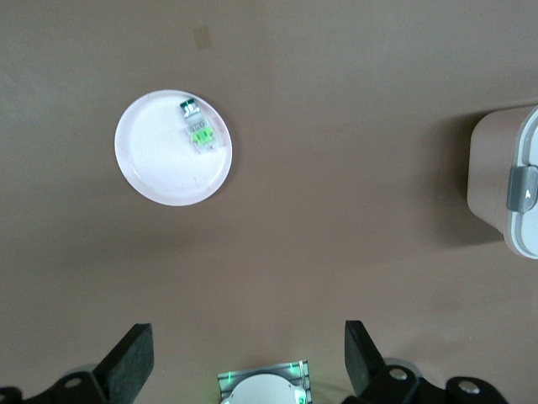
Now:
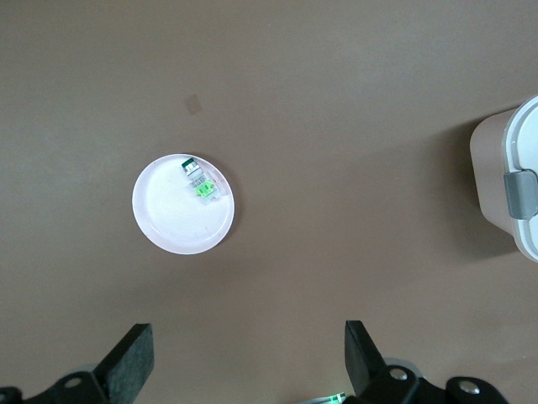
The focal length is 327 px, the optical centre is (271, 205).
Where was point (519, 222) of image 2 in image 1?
[514, 214]
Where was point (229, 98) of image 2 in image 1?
[245, 38]
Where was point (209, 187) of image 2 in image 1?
[208, 134]
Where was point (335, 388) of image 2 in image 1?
[299, 355]
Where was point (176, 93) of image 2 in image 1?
[184, 20]
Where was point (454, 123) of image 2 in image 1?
[461, 111]
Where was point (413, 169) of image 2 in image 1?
[414, 151]
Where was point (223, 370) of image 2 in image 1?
[189, 330]
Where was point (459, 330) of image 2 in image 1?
[422, 309]
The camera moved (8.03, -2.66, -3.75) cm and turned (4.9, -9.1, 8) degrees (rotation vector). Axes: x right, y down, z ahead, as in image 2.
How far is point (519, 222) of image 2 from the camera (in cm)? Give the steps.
Same point in image 1: (514, 214)
Lens distortion: small
With the camera's turn undone = (514, 214) rotated by (-4.9, 9.1, -8) degrees = (607, 202)
Disparity in x = 607 − 519 = 88 px
Pixels from centre = 607 − 271 = 336 px
Depth = (focal length × move right − pixels from centre × move ahead) / disparity = (327 × 8.03 − 336 × (-3.75)) / 88 = (2625.81 − (-1260)) / 88 = 3885.81 / 88 = 44.2 cm
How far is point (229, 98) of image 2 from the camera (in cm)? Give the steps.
Same point in image 1: (245, 38)
Lens distortion: small
With the camera's turn undone = (245, 38) rotated by (-4.9, 9.1, -8) degrees = (277, 74)
Disparity in x = 277 − 229 = 48 px
Pixels from centre = 277 − 271 = 6 px
Depth = (focal length × move right − pixels from centre × move ahead) / disparity = (327 × 8.03 − 6 × (-3.75)) / 48 = (2625.81 − (-22.5)) / 48 = 2648.31 / 48 = 55.2 cm
